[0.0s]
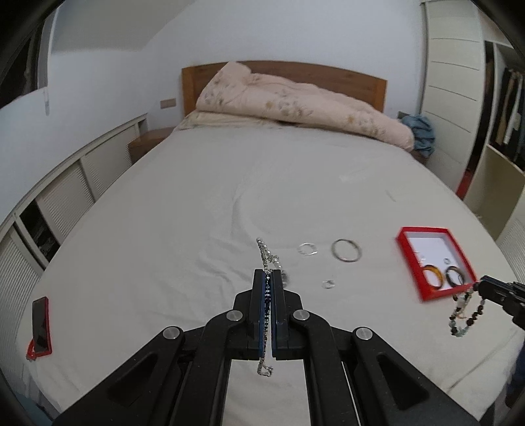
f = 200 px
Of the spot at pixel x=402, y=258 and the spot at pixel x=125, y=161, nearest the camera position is the spot at pixel x=402, y=258.
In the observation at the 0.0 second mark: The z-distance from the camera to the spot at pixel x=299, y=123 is 1.231 m.
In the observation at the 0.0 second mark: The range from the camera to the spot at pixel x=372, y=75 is 1.229 m.
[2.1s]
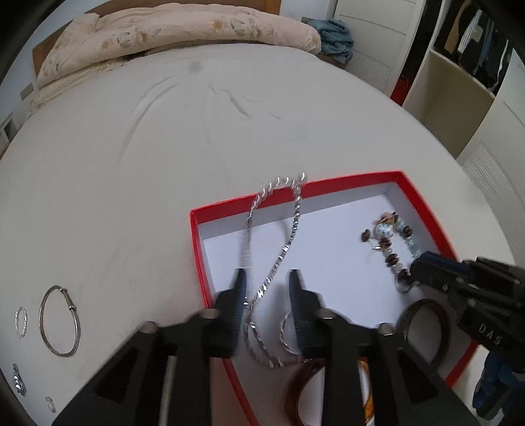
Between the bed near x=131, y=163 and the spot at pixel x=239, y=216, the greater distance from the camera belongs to the bed near x=131, y=163.
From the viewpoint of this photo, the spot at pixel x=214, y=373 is 0.103 m away.
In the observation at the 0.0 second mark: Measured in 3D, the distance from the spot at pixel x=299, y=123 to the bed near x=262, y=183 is 0.837 m.
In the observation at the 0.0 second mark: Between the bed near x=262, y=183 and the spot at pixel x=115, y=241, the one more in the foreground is the spot at pixel x=115, y=241.
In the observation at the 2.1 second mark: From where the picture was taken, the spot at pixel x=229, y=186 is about 0.185 m away.
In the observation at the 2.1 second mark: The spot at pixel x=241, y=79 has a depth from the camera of 0.355 m.
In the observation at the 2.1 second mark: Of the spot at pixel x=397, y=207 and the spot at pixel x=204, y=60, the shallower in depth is the spot at pixel x=397, y=207.
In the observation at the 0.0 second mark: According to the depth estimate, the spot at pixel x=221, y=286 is 0.351 m from the camera.
